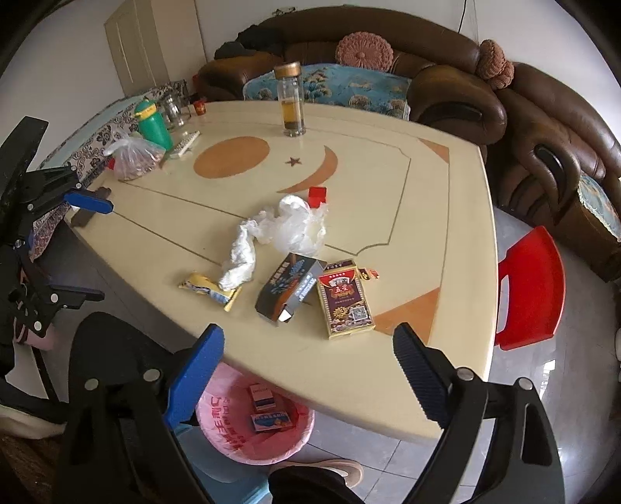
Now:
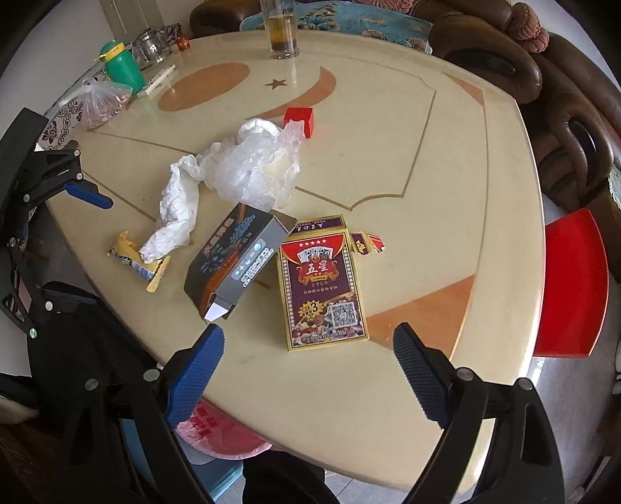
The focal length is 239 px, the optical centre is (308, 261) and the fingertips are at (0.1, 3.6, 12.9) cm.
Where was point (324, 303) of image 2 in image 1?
[347, 308]
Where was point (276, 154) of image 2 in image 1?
[313, 222]
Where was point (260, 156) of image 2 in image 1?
[305, 224]
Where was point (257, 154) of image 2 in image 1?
[303, 223]
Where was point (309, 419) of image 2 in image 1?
[344, 385]
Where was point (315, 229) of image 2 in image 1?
[338, 267]
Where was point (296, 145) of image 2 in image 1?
[323, 216]
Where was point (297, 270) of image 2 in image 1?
[330, 291]
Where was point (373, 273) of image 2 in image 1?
[373, 291]
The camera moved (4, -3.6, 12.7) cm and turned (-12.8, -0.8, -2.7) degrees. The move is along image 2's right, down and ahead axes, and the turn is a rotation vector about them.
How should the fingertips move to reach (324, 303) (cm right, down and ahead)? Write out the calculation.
Same point in image 1: (347, 308)
Lens distortion: small
With the camera's turn undone = (347, 308) rotated by (12.8, 0.8, 2.7) degrees = (349, 256)
Parallax in y = 256 - 303 = -47 px
Pixels from centre = 256 - 261 = -5 px
Depth = (focal length * move down - pixels from centre * move ahead) / parallax = (239 * (-3.6) - (-5) * 12.7) / (-47) = (-860.4 - (-63.5)) / (-47) = -796.9 / (-47) = 17.0 cm
Right of the camera = (x - centre x) * depth / focal length = (324 - 308) * 17.0 / 239 = 1.1 cm
Down from the camera = (y - centre y) * depth / focal length = (303 - 261) * 17.0 / 239 = 3.0 cm
Offset = (right, down, depth) - fingertips = (1.1, 3.0, 17.0) - (0.1, 3.6, 12.9) = (1.0, -0.6, 4.1) cm
Between the fingers? no
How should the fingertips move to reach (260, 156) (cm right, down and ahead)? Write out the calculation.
Same point in image 1: (305, 224)
Lens distortion: too large to triangulate
Depth: about 16.3 cm
Right of the camera: about -3.6 cm
Down from the camera: about -7.9 cm
Offset = (right, down, depth) - fingertips = (-3.6, -7.9, 16.3) - (0.1, 3.6, 12.9) = (-3.7, -11.5, 3.4) cm
Between the fingers? no
